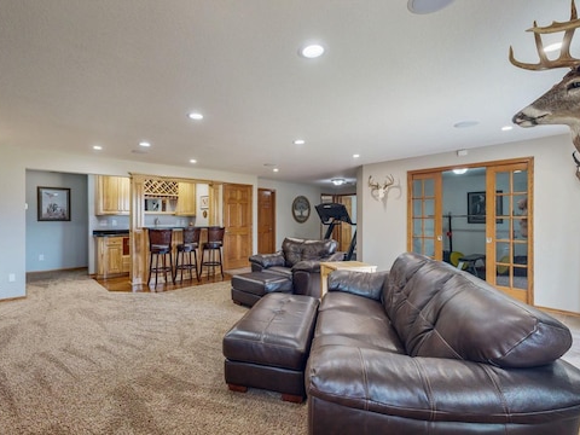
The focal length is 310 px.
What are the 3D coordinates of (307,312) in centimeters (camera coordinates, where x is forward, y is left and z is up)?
(254, -12, -77)

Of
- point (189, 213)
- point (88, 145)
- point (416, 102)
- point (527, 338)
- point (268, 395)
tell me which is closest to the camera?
point (527, 338)

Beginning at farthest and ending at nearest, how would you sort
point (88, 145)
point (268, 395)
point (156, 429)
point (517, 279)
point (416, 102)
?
point (517, 279) > point (88, 145) > point (416, 102) > point (268, 395) > point (156, 429)

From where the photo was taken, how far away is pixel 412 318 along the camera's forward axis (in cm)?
200

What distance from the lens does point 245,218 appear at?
7.30 m

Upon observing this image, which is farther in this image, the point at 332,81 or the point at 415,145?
the point at 415,145

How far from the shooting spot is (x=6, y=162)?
12.9ft

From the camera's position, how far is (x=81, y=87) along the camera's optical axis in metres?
2.22

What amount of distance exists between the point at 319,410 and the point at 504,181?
489 centimetres

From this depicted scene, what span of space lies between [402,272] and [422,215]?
3.24 meters

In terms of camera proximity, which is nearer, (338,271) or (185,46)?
(185,46)

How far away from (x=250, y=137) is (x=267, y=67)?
1.82 m

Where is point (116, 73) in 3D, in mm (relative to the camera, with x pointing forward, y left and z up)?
(2029, 1231, 1019)

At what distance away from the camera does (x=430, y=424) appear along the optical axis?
3.53 ft

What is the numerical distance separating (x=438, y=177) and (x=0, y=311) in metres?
6.61

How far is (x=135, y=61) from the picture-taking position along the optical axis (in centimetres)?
189

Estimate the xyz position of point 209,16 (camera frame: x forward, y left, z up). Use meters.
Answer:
(1.51, 0.41, 1.02)

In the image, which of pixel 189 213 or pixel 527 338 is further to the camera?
pixel 189 213

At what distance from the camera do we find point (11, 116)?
2.76 metres

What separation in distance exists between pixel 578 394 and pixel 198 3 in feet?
6.94

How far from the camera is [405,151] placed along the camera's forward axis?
16.5 feet

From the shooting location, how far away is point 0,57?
1.73 meters

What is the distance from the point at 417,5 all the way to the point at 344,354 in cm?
162
